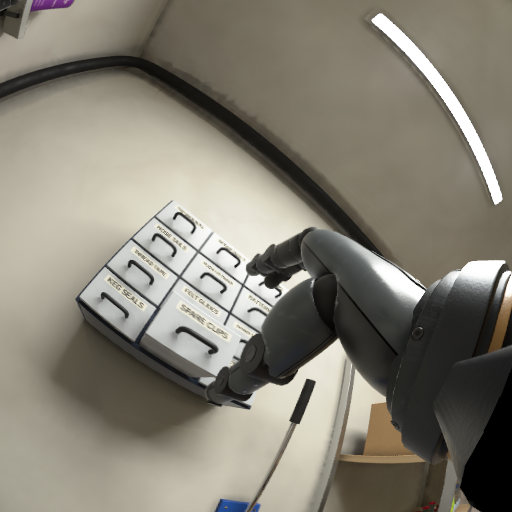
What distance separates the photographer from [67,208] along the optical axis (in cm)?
43.7

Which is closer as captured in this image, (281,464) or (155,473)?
(155,473)

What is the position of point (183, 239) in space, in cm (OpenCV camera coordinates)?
(-15.0, -3.4, 44.7)

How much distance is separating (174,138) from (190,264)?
67.5 centimetres

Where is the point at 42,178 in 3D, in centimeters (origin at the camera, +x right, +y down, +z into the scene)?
(-61.3, -22.2, 40.8)

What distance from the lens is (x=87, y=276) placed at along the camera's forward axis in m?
0.414

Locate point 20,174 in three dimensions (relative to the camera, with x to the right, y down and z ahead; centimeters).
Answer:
(-68.3, -23.6, 35.9)

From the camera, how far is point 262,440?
453mm

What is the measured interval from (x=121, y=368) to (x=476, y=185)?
68.02 inches

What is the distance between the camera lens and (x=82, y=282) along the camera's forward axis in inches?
15.76

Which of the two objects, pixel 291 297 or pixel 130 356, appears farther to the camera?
pixel 130 356

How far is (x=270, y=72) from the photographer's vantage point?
2.805 ft

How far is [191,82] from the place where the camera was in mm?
979

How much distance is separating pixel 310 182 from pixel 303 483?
1284mm

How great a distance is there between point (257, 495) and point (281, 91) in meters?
1.514

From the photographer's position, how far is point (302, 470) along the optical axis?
44.8cm

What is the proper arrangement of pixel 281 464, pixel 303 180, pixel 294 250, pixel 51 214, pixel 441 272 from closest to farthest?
pixel 294 250, pixel 51 214, pixel 281 464, pixel 303 180, pixel 441 272

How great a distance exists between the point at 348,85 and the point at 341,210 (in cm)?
67.4

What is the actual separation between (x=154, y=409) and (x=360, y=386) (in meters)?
0.796

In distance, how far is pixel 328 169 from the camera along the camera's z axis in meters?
1.122

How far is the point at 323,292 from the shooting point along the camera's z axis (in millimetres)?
83

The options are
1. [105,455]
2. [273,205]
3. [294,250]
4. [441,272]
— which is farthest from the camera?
[441,272]
